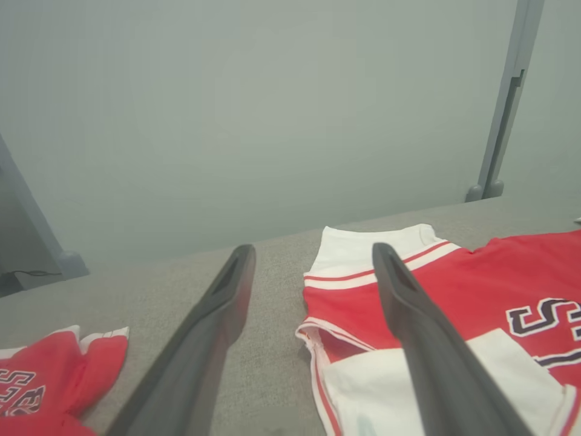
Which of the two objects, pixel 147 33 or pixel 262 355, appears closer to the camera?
pixel 262 355

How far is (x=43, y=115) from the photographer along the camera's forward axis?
516 mm

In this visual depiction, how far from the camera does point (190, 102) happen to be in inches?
21.24

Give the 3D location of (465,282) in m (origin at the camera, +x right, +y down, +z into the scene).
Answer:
(0.146, 0.054, 0.234)

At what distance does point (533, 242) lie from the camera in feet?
0.887

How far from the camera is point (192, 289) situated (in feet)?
0.973

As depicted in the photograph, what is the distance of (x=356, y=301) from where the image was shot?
23.4 centimetres

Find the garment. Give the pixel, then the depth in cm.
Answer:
[535, 291], 21.4 cm

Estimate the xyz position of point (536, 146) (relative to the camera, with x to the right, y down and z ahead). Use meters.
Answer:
(0.624, -0.183, 0.697)

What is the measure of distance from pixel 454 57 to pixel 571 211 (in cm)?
38.9

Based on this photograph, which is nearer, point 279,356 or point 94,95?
point 279,356

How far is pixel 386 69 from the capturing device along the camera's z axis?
0.562m

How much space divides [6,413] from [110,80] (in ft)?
1.606

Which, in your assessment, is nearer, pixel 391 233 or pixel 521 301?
pixel 521 301

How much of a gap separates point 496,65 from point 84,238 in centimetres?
91.9

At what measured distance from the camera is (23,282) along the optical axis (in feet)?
3.078

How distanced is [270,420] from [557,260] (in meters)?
0.276

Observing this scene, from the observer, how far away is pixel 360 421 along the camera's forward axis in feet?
0.488
